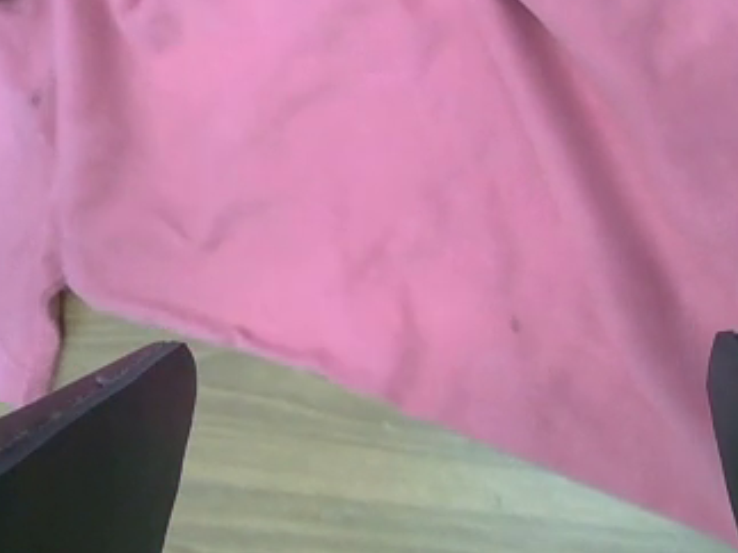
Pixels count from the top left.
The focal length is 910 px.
greater camera distance (the point at (275,158), the point at (615,103)) = point at (275,158)
measured depth of the point at (275,423) (cm) = 34.0
larger camera distance the point at (636,389) or the point at (158,357) = point at (636,389)
foreground pick, the point at (37,545) vs the point at (565,387) = point at (37,545)
dist the point at (275,158) to the point at (565,387) (cm) = 13.5
distance the point at (636,389) to the point at (615,103) (cm) = 8.2
